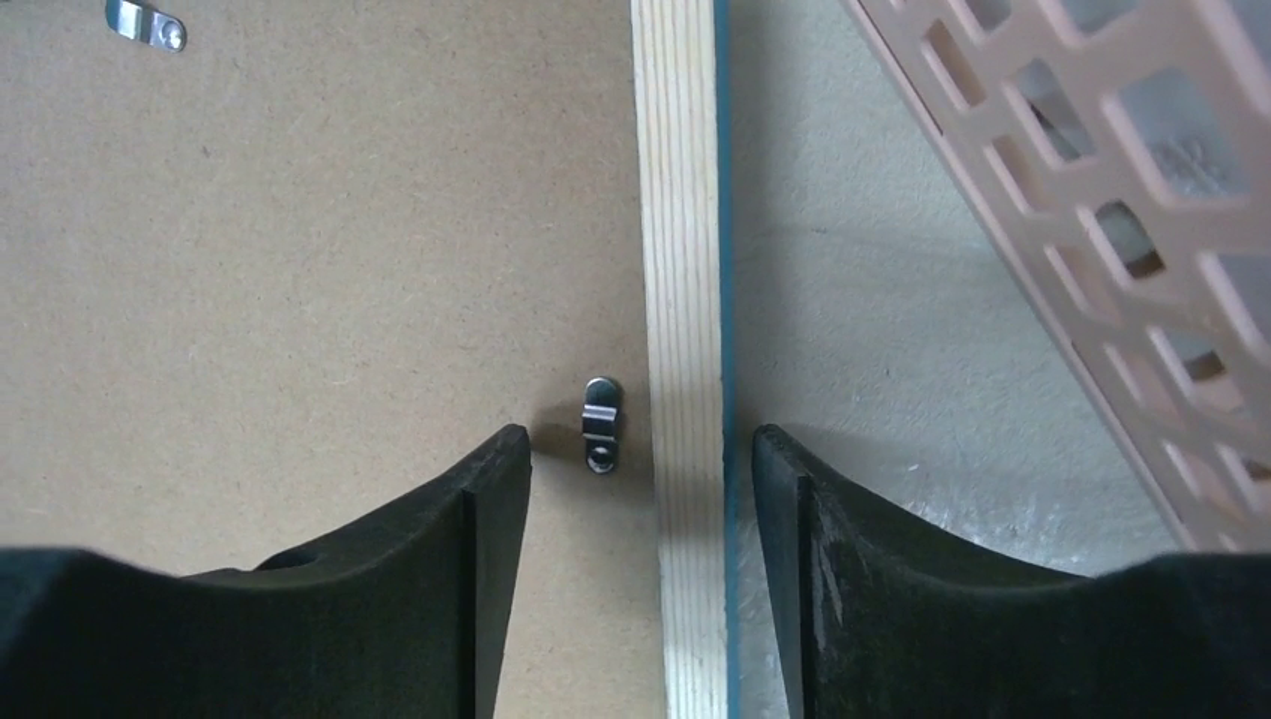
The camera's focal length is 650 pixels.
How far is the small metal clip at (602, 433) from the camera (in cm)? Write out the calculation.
True size ~ 2.4 cm
Opposite edges: (602, 376), (602, 474)
Size in the image = 474 - 376 = 98 px
Distance = focal length * true size / size in the image = 650 * 2.4 / 98 = 15.9 cm
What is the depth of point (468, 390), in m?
0.165
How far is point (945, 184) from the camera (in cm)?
13.2
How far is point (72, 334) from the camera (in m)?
0.189
